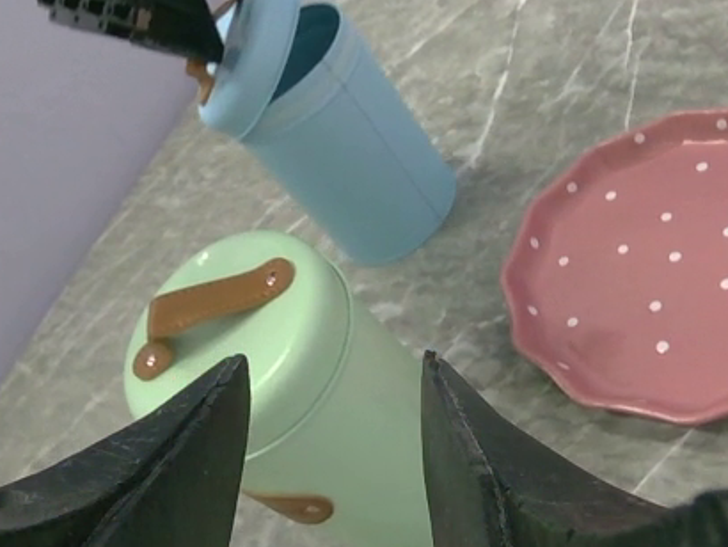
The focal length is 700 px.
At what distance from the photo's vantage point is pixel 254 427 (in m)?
0.266

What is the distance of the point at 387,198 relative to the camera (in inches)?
18.60

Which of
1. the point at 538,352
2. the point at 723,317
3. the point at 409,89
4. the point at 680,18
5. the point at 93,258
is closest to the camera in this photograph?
the point at 723,317

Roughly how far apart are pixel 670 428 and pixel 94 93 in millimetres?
737

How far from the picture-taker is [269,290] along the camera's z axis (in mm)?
288

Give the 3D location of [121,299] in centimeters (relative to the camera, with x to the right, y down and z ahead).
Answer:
(-24.3, 2.6, 69.6)

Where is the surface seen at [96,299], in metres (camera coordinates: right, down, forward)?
(-0.279, 0.027, 0.725)

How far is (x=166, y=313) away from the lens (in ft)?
0.940

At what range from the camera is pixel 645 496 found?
1.065 feet

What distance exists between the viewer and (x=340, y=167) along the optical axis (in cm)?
44.8

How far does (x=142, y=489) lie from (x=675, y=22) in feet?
1.719

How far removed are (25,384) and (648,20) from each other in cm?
65.7

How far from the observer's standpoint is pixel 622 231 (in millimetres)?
406

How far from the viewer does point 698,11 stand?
490 mm

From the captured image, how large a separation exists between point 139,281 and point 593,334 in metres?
0.474

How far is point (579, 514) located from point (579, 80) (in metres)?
0.496

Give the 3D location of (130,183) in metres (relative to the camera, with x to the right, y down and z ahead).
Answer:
(-0.292, -0.112, 0.871)

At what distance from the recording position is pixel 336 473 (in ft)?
0.985

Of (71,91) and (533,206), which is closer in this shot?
(533,206)

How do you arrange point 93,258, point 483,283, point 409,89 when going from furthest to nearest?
point 93,258, point 409,89, point 483,283

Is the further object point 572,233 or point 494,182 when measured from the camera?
point 494,182

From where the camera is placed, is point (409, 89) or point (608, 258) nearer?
point (608, 258)

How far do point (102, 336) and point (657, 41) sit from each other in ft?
1.790
